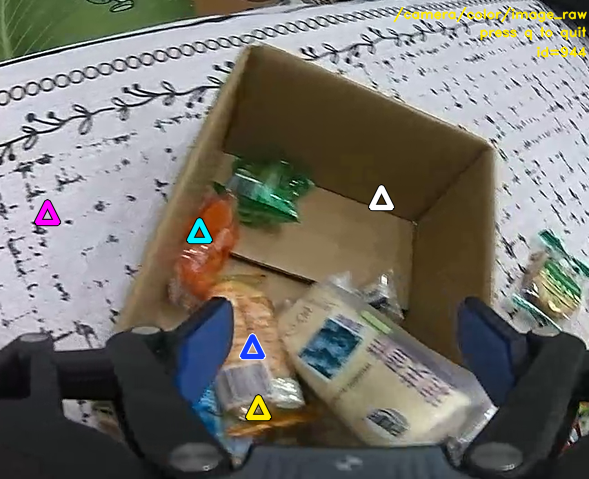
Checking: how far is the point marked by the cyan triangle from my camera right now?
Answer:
Approx. 261 millimetres
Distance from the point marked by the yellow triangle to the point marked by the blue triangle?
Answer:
Approx. 32 millimetres
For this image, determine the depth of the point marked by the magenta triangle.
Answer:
Approx. 276 millimetres
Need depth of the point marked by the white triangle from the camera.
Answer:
Approx. 332 millimetres
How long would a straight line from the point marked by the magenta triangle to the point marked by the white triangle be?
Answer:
Approx. 210 millimetres
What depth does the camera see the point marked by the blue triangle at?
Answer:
Approx. 246 millimetres
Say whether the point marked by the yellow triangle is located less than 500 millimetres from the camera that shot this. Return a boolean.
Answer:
True
